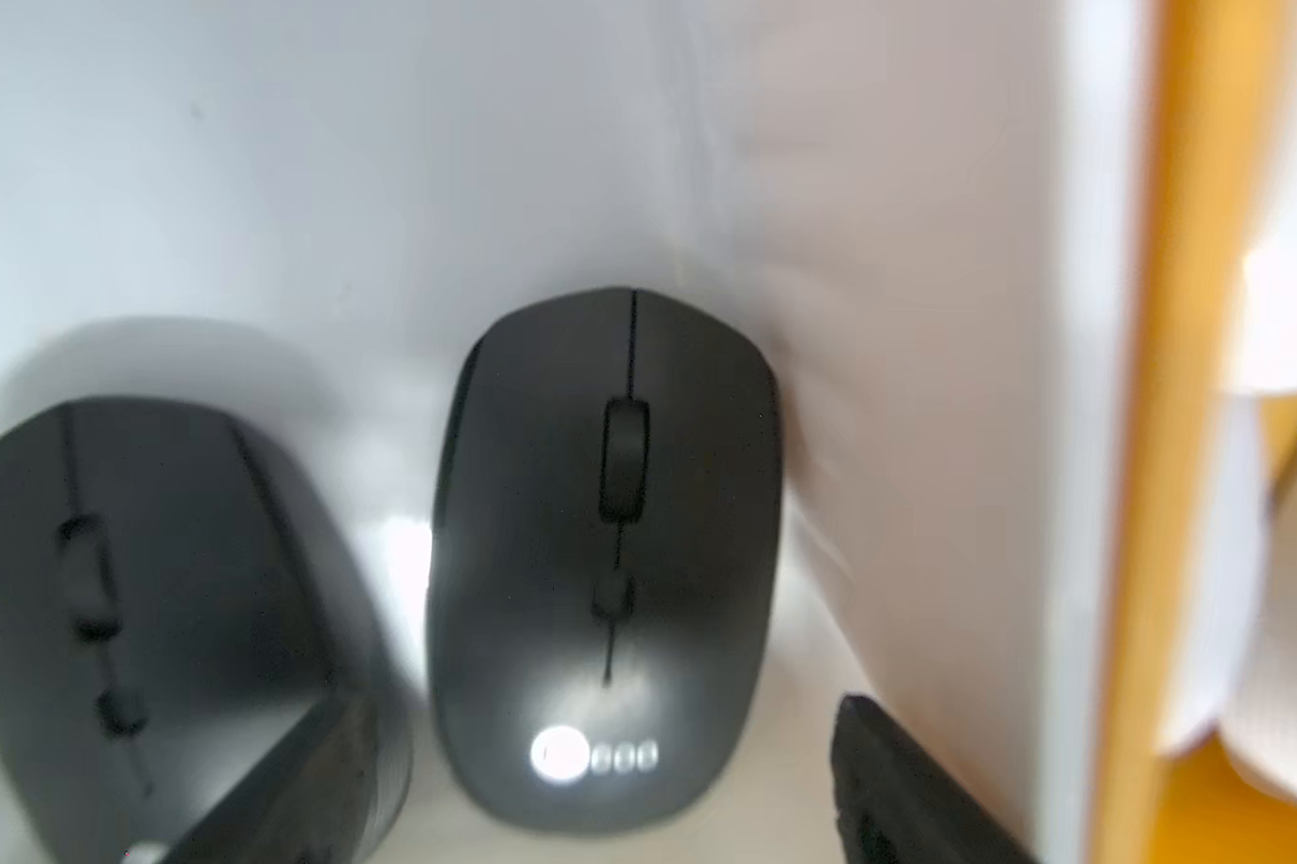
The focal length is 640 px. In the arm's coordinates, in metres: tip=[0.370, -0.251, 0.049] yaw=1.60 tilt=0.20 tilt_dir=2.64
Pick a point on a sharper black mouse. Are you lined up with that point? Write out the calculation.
Sharper black mouse: pixel (604, 556)
Where the gripper would land: (600, 715)
Gap right in the picture ≈ 0.001 m
Gap up in the picture ≈ 0.025 m
Picture right, in the arm's axes = (cos(yaw), sin(yaw)) = (cos(1.60), sin(1.60)) = (-0.029, 1.000)
Picture up, in the arm's axes = (-sin(yaw), cos(yaw)) = (-1.000, -0.029)
Move = gap right × picture right + gap up × picture up = 0.001 × (-0.029, 1.000) + 0.025 × (-1.000, -0.029) = (-0.025, 0.000) m
New position = tip + move = (0.370, -0.251) + (-0.025, 0.000) = (0.345, -0.251) m
Length of the move = √((-0.025)² + 0.000²) = 0.025 m
Lined up (within 0.02 m)? 0.025 ≥ 0.02, so no
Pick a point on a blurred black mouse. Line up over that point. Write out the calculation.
Blurred black mouse: pixel (149, 625)
Where the gripper would land: (600, 715)
Gap right in the picture ≈ -0.072 m
Gap up in the picture ≈ 0.012 m
Picture right, in the arm's axes = (cos(yaw), sin(yaw)) = (cos(1.60), sin(1.60)) = (-0.029, 1.000)
Picture up, in the arm's axes = (-sin(yaw), cos(yaw)) = (-1.000, -0.029)
Move = gap right × picture right + gap up × picture up = -0.072 × (-0.029, 1.000) + 0.012 × (-1.000, -0.029) = (-0.010, -0.072) m
New position = tip + move = (0.370, -0.251) + (-0.010, -0.072) = (0.360, -0.323) m
Length of the move = √((-0.010)² + (-0.072)²) = 0.073 m
Lined up before the move (within 0.02 m)? 0.073 ≥ 0.02, so no
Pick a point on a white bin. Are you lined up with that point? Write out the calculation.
White bin: pixel (297, 86)
Where the gripper would land: (600, 715)
Gap right in the picture ≈ -0.044 m
Gap up in the picture ≈ 0.089 m
Picture right, in the arm's axes = (cos(yaw), sin(yaw)) = (cos(1.60), sin(1.60)) = (-0.029, 1.000)
Picture up, in the arm's axes = (-sin(yaw), cos(yaw)) = (-1.000, -0.029)
Move = gap right × picture right + gap up × picture up = -0.044 × (-0.029, 1.000) + 0.089 × (-1.000, -0.029) = (-0.088, -0.047) m
New position = tip + move = (0.370, -0.251) + (-0.088, -0.047) = (0.282, -0.298) m
Length of the move = √((-0.088)² + (-0.047)²) = 0.100 m
Lined up (within 0.02 m)? 0.100 ≥ 0.02, so no
